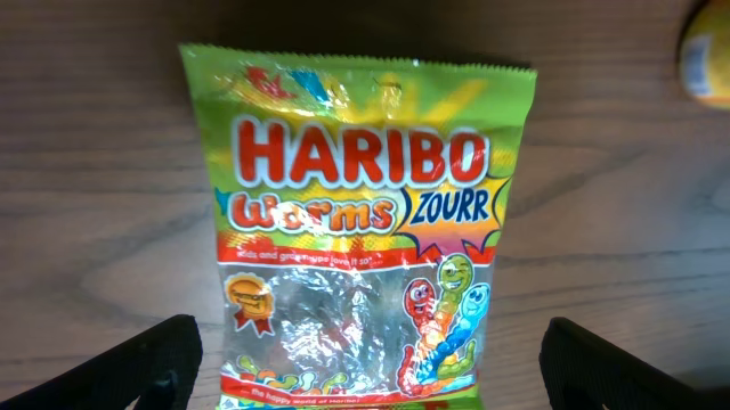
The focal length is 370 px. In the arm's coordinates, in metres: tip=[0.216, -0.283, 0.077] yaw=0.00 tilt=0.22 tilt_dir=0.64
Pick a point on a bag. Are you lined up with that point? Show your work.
Bag: pixel (358, 216)
Spot straight below the gripper: (339, 242)
Error right in the picture: about 0.008 m
Error up in the picture: about 0.010 m
Picture right, in the arm's axes = (cos(yaw), sin(yaw)) = (cos(0.00), sin(0.00)) = (1.000, 0.000)
Picture up, in the arm's axes = (-sin(yaw), cos(yaw)) = (0.000, 1.000)
Move = error right * picture right + error up * picture up = 0.008 * (1.000, 0.000) + 0.010 * (0.000, 1.000) = (0.008, 0.010) m
New position = tip + move = (0.216, -0.283) + (0.008, 0.010) = (0.224, -0.273) m
Length of the move = sqrt(0.008^2 + 0.010^2) = 0.013 m
Lined up (within 0.02 m)? 0.013 < 0.02, so yes
